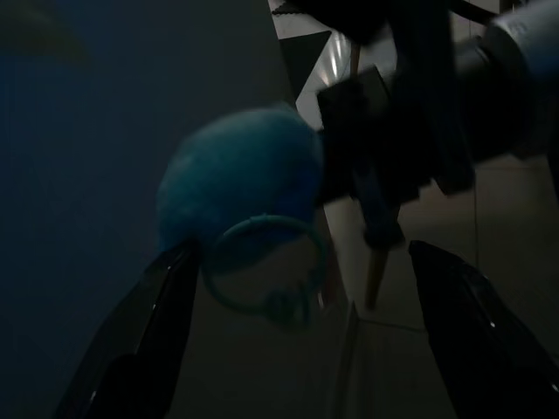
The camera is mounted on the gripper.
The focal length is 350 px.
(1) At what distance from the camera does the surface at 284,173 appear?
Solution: Along the camera's viewing axis, the surface at 284,173 is 0.120 meters out.
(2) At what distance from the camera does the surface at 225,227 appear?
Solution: Along the camera's viewing axis, the surface at 225,227 is 0.115 meters out.
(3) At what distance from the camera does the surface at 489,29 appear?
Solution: Along the camera's viewing axis, the surface at 489,29 is 0.138 meters out.
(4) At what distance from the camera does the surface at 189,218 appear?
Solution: Along the camera's viewing axis, the surface at 189,218 is 0.113 meters out.
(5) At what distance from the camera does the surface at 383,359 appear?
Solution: Along the camera's viewing axis, the surface at 383,359 is 0.801 meters out.
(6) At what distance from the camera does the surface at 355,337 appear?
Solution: Along the camera's viewing axis, the surface at 355,337 is 0.832 meters out.
